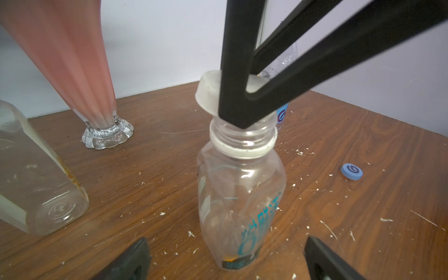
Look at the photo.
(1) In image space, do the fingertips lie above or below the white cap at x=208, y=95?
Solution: The fingertips appear below the white cap at x=208, y=95 in the shot.
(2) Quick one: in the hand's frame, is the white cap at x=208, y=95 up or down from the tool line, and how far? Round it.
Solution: It's 0.08 meters up in the gripper's frame.
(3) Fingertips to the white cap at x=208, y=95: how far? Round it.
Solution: Looks like 0.08 meters.
